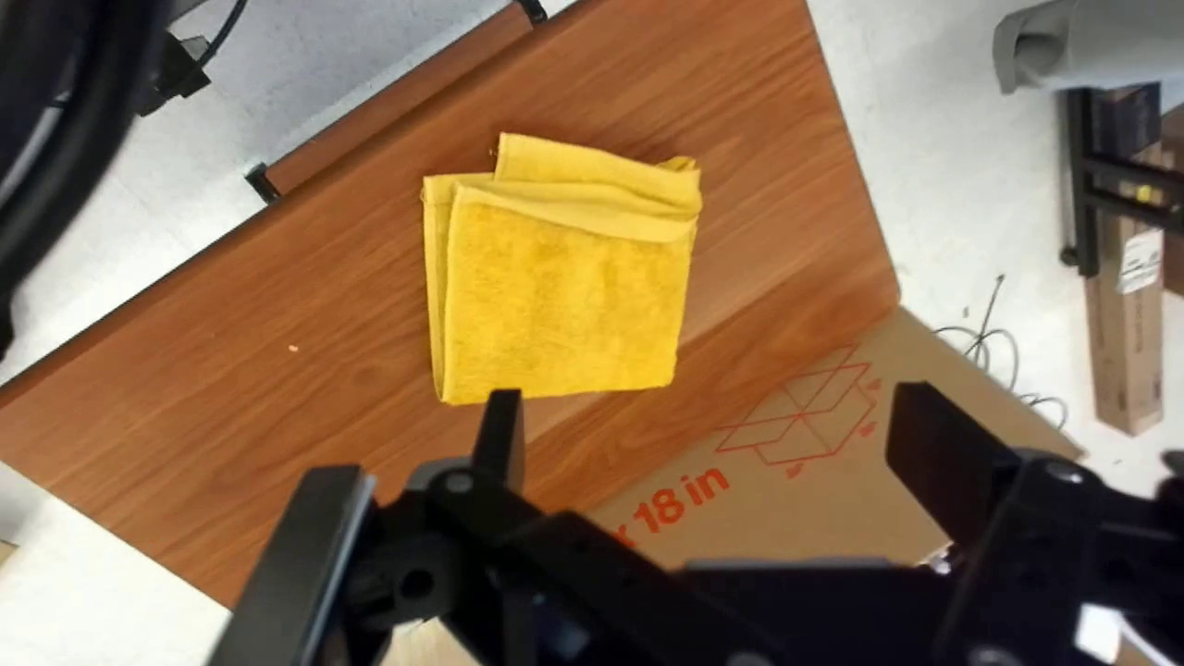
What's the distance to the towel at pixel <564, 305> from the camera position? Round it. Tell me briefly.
The towel at pixel <564, 305> sits 48 cm from the camera.
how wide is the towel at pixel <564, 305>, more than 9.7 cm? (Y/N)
Y
